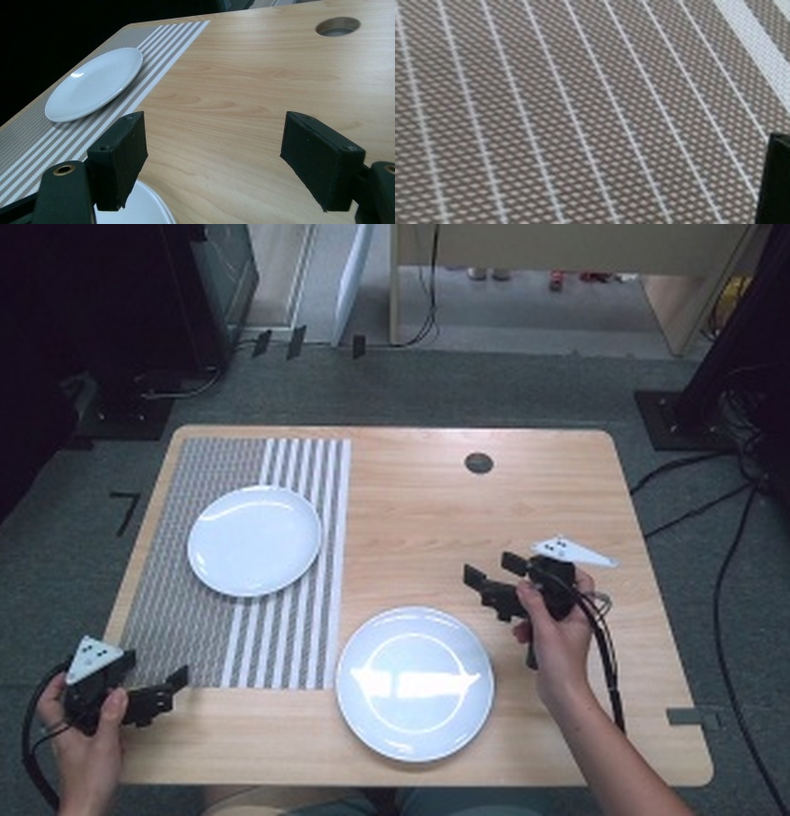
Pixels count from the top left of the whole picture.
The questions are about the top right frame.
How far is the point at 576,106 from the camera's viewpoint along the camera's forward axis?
0.422 ft

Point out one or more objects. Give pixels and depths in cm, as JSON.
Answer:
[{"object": "striped placemat", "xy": [490, 86], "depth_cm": 12.5}]

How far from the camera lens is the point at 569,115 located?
4.98 inches

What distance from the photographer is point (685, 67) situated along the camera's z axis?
147mm

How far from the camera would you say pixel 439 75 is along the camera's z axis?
0.401ft

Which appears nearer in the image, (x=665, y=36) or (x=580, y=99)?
(x=580, y=99)

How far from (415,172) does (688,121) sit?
0.074 m

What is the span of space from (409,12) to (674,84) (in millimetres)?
79

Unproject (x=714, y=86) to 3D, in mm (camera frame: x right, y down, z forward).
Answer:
(34, -7, 146)

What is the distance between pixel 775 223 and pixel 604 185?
1.57 inches

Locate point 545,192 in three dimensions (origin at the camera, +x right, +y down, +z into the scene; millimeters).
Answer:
(-11, 19, 113)

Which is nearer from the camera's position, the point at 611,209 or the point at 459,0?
the point at 611,209

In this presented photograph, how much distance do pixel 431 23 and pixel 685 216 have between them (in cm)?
8.6

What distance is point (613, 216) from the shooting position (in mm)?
114

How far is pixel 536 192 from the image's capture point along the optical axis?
0.367 ft

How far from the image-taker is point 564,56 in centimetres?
13.7

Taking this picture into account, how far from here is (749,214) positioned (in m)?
0.125
